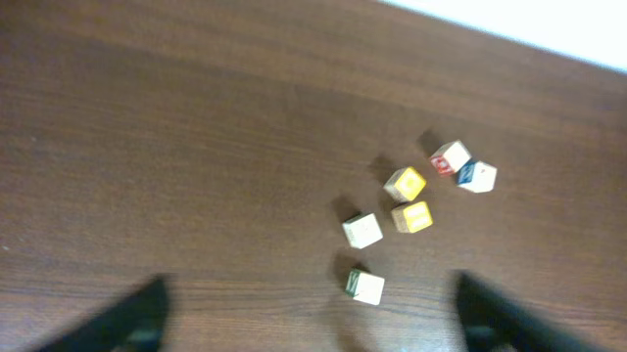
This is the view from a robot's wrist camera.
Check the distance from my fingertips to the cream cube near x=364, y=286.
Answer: About 0.274m.
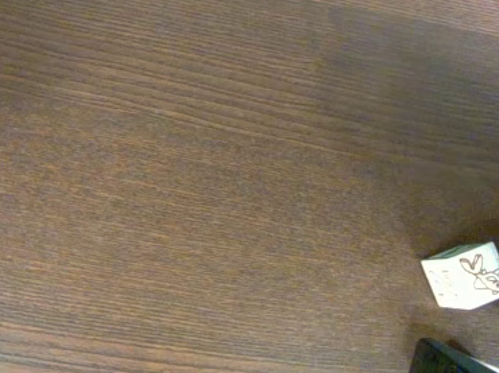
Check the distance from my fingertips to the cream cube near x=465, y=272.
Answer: About 0.211m.
